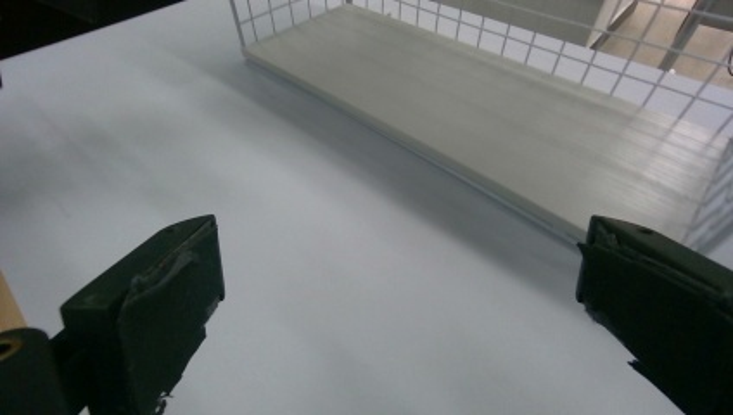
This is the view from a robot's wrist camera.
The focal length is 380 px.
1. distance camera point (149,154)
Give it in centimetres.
Around 29.3 centimetres
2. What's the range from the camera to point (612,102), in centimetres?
Around 30.0 centimetres
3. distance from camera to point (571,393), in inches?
Around 6.9 inches
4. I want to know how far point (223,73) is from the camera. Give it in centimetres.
Around 37.2 centimetres
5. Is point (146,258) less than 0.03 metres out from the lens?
No
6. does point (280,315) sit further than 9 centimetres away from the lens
Yes
